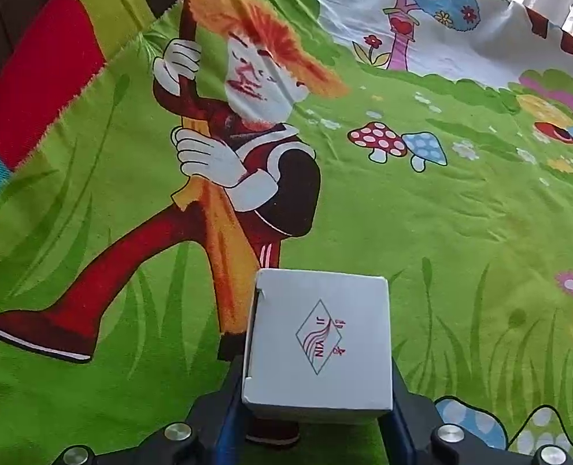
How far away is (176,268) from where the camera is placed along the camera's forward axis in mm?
137

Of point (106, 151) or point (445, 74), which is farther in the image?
point (445, 74)

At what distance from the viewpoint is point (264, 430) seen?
11.6 cm

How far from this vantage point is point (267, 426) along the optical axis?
0.12 m

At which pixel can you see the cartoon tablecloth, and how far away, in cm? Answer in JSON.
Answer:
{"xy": [434, 219], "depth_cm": 18.0}

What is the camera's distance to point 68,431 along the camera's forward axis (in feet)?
0.28

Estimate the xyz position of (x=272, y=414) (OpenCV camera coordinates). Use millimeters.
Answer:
(-5, 53, 95)

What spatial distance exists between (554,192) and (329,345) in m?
0.23

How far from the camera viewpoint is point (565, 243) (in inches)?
7.08

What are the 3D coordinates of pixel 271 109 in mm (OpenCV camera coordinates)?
(-10, -74, 206)

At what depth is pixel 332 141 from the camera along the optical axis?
0.686ft

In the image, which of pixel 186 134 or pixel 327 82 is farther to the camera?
pixel 327 82

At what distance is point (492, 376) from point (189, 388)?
0.423ft

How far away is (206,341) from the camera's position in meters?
0.13

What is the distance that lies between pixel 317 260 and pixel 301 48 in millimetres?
177

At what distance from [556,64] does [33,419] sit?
0.56 metres

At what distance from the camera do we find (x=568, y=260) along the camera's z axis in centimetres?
17.2

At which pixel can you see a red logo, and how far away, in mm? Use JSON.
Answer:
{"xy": [318, 340], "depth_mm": 93}

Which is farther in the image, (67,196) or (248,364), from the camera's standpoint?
(67,196)
